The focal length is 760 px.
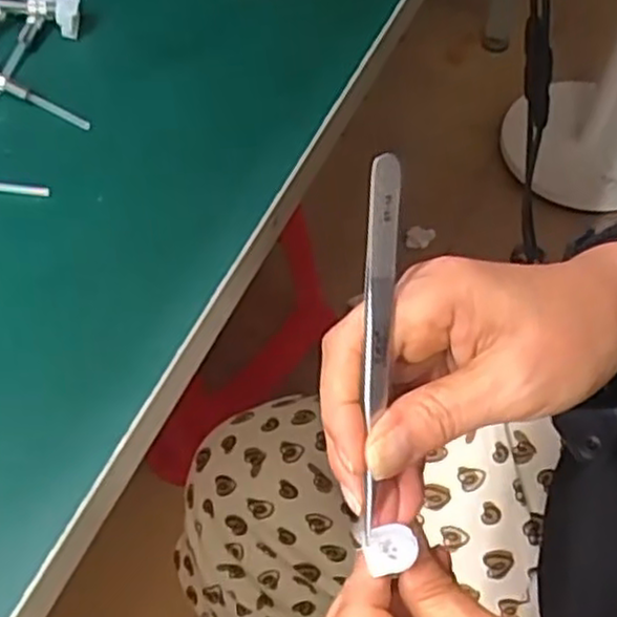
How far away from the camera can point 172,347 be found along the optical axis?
291 mm

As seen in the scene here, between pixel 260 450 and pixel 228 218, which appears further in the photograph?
pixel 260 450

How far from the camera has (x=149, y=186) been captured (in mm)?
337

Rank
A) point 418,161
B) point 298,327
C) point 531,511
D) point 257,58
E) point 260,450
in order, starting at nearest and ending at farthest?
point 257,58 < point 531,511 < point 260,450 < point 298,327 < point 418,161

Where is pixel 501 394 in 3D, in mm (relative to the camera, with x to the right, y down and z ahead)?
(65, 29, 249)

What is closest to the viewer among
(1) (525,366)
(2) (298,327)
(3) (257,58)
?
(1) (525,366)

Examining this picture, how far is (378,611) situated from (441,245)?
41.40 inches

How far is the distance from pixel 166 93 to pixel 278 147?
6.0 centimetres

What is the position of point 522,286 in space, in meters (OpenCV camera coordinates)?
(0.074, -0.007, 0.257)

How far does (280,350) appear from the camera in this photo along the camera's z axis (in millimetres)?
1102

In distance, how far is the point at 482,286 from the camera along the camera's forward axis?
253 mm

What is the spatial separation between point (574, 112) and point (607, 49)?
37.2 cm

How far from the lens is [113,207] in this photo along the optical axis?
0.332 metres

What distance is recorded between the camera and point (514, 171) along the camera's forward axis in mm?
1242

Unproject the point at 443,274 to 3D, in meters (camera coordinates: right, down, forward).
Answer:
(0.047, -0.012, 0.257)

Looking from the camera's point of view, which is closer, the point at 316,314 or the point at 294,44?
the point at 294,44

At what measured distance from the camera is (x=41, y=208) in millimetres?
333

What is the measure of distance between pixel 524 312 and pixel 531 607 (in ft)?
0.911

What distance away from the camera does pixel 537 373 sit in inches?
9.79

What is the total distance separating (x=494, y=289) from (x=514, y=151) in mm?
1048

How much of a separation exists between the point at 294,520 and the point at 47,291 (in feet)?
0.888

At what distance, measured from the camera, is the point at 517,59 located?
1406mm

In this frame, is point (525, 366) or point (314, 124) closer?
point (525, 366)
